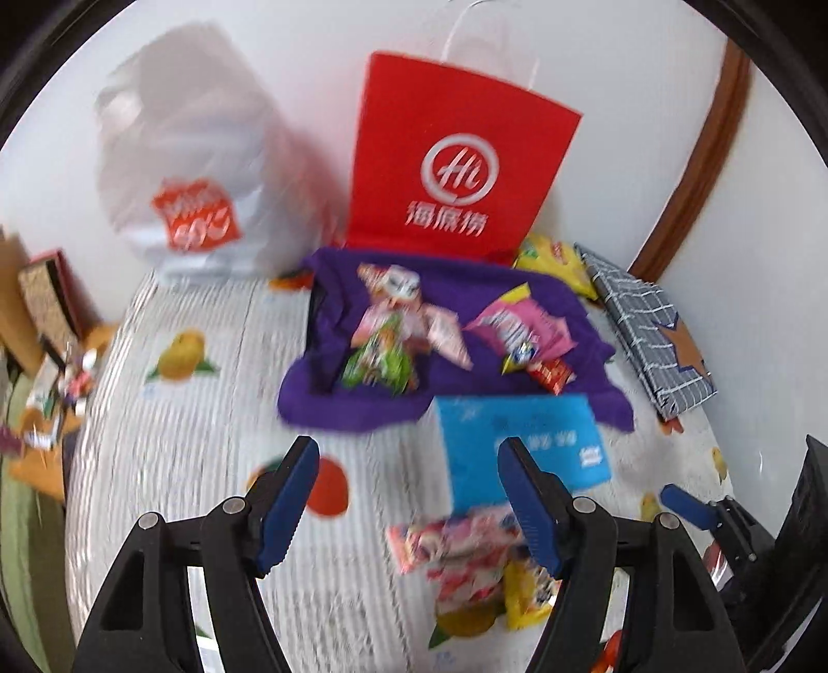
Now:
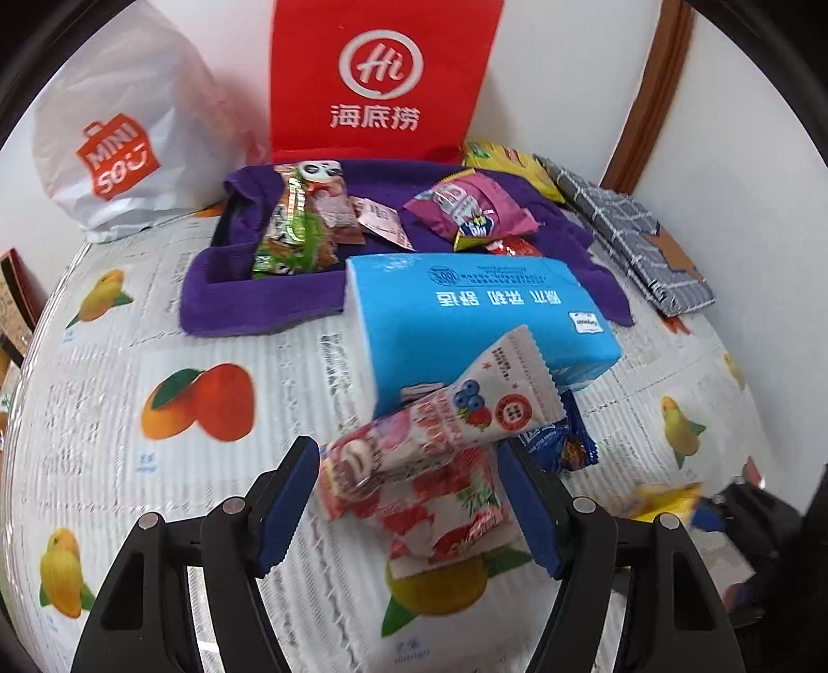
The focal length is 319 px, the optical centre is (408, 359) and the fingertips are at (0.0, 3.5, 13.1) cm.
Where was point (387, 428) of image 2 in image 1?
[454, 529]
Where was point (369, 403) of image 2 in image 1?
[440, 507]
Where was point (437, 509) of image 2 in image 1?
[476, 576]
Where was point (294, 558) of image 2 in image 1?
[375, 597]
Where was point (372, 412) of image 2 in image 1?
[445, 516]
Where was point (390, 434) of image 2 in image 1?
[457, 533]
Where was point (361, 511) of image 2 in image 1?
[430, 575]
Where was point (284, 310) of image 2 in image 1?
[374, 424]
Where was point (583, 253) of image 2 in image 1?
[603, 372]
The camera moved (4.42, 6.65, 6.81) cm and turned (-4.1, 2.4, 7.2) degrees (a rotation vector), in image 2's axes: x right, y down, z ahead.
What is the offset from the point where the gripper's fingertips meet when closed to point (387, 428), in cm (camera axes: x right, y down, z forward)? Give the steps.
Match in image 1: (454, 529)
Lens distortion: too large to triangulate
Estimated depth ≈ 12.5 cm
Right of the camera = (x - centre x) * depth / focal length = (387 - 408) * 12.5 / 319 = -0.8 cm
Down from the camera = (y - centre y) * depth / focal length = (428 - 359) * 12.5 / 319 = 2.7 cm
From the fingertips = (right, down, depth) - fingertips = (-0.8, 2.7, 12.5) - (0.0, 3.5, 13.1) = (-0.8, -0.8, -0.6) cm
Between the fingers? yes
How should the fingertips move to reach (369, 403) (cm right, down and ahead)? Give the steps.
Match in image 1: (440, 507)
Lens distortion: too large to triangulate
Estimated depth ≈ 14.1 cm
Right of the camera = (x - centre x) * depth / focal length = (369 - 408) * 14.1 / 319 = -1.7 cm
Down from the camera = (y - centre y) * depth / focal length = (403 - 359) * 14.1 / 319 = 1.9 cm
From the fingertips = (right, down, depth) - fingertips = (-1.7, 1.9, 14.1) - (0.0, 3.5, 13.1) = (-1.7, -1.6, 1.0) cm
Between the fingers? maybe
